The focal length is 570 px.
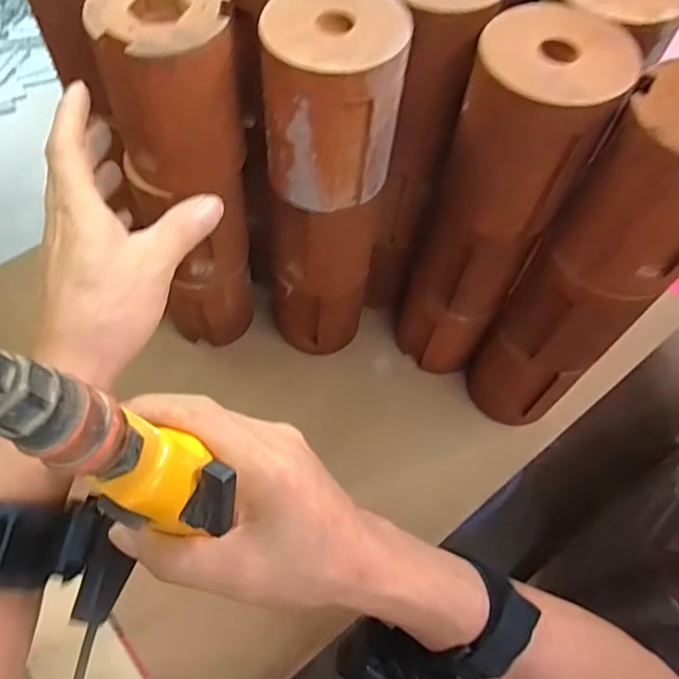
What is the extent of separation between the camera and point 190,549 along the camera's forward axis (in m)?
0.222

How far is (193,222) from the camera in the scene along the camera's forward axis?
1.002ft

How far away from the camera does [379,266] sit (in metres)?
0.536

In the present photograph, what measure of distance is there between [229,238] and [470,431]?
0.890 ft

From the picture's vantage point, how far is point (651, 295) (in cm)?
36.3

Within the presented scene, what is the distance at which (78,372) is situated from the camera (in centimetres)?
25.8

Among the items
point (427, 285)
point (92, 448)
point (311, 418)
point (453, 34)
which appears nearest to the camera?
point (92, 448)

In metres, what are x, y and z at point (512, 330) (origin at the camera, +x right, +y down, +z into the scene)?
(0.129, -0.005, 0.443)

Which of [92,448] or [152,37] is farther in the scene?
[152,37]

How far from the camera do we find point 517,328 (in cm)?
43.5

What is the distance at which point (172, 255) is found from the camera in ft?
0.962

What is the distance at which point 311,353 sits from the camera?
0.553m

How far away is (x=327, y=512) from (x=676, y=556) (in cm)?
58.7

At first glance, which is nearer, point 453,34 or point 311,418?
point 453,34

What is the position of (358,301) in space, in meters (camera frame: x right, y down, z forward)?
(0.016, -0.033, 0.516)

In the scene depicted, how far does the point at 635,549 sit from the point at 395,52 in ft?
2.521

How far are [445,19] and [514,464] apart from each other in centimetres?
35.5

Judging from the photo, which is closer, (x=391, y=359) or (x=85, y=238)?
(x=85, y=238)

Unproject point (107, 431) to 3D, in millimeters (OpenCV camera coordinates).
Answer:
(-68, 27, 163)

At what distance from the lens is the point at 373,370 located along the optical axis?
0.549m

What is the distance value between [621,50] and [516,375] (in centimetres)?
23.3

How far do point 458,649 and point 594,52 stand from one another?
12.18 inches

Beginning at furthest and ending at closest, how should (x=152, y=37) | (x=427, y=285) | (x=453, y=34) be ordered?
(x=427, y=285)
(x=453, y=34)
(x=152, y=37)
